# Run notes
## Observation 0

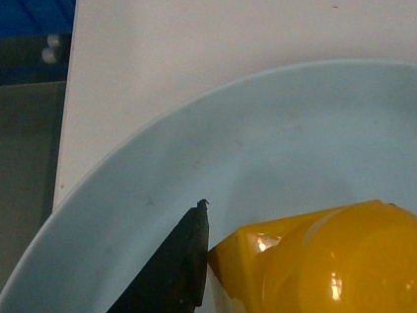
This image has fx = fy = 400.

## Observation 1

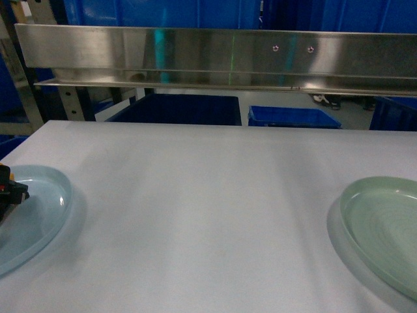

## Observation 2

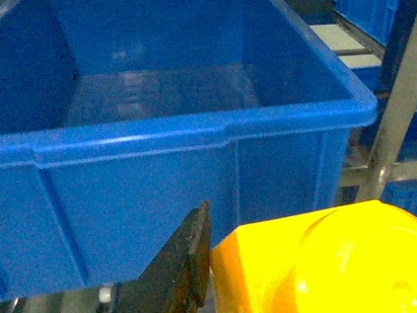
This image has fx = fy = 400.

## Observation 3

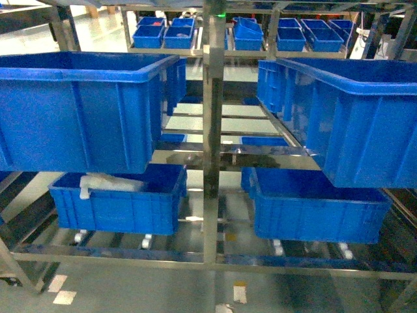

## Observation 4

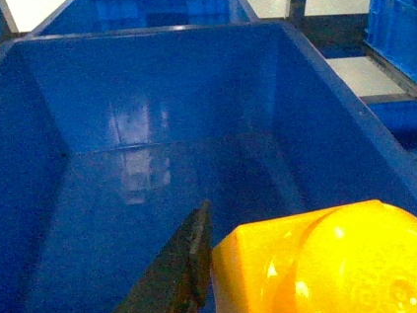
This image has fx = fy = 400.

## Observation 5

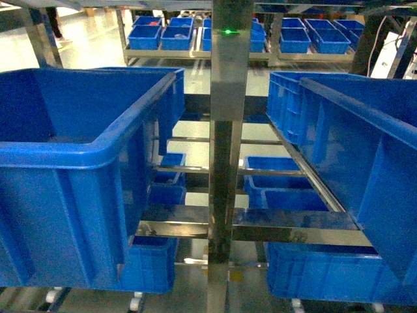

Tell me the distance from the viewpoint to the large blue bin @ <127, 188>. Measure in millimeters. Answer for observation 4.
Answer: about 532 mm
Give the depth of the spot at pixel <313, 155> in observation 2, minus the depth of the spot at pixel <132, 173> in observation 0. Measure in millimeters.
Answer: 181 mm
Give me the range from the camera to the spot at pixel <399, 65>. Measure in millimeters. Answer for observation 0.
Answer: about 110 mm
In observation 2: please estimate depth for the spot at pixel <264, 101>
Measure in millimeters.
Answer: about 603 mm
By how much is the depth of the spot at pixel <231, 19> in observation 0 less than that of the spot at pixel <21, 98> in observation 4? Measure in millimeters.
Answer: 340 mm
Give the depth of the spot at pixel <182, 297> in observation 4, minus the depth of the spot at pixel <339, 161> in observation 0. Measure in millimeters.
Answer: -44 mm
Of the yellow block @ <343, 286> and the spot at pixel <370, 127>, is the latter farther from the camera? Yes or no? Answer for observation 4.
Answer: yes
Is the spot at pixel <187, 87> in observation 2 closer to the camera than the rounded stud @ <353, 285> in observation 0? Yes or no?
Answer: no
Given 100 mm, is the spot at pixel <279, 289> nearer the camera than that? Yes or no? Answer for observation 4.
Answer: yes
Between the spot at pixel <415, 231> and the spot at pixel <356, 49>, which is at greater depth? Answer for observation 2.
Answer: the spot at pixel <356, 49>
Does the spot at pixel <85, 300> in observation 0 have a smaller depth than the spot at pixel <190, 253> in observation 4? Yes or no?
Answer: no
